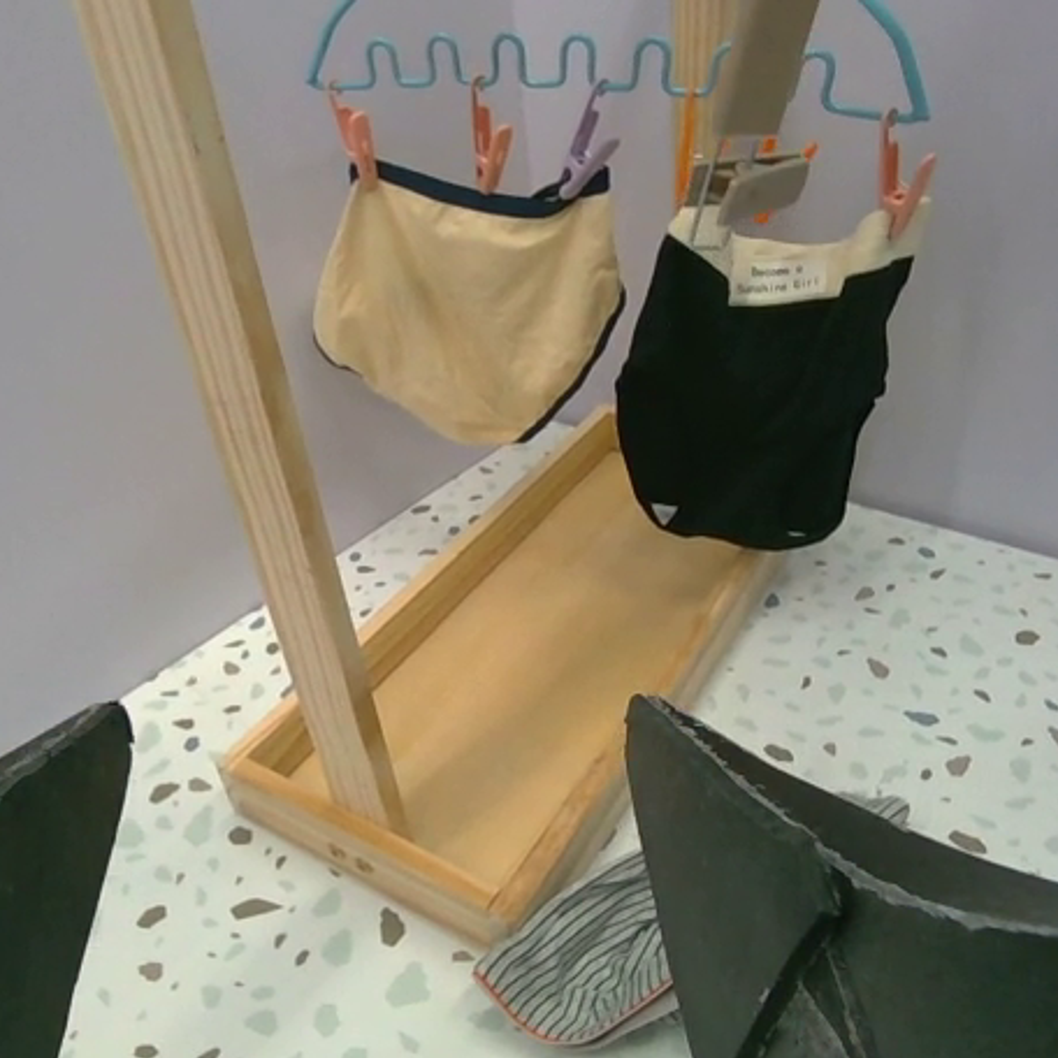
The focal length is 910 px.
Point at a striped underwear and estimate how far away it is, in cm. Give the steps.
Pixel: (583, 975)
Endpoints: (547, 902), (645, 1023)
Apparent span = √((645 − 547)² + (1023 − 902)²) = 156 px
True span ≈ 7.9 cm
Depth = focal length × true span / apparent span = 910 × 7.9 / 156 = 46.1 cm
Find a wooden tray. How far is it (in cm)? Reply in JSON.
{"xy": [567, 609], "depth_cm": 76.3}
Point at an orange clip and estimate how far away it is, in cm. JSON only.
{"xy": [495, 145], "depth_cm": 62.6}
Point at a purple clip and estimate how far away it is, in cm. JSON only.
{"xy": [583, 163], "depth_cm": 61.4}
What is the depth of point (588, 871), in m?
0.56
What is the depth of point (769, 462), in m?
0.65
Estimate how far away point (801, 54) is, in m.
0.35
